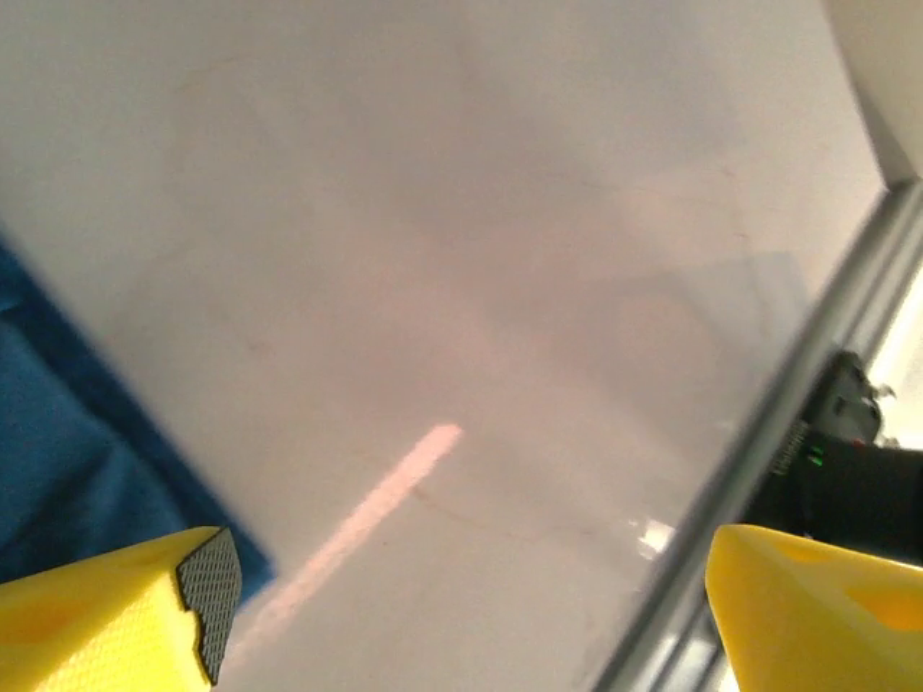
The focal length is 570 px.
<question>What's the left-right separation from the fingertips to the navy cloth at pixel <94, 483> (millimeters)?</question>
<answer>Roughly 95 mm left for the navy cloth at pixel <94, 483>.</answer>
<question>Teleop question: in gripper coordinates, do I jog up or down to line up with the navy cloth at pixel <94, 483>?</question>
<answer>In the gripper's frame, pointing straight at the navy cloth at pixel <94, 483> requires the gripper to move down.</answer>
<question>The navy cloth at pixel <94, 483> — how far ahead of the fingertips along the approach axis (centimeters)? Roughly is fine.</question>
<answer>The navy cloth at pixel <94, 483> is 4 cm ahead.</answer>
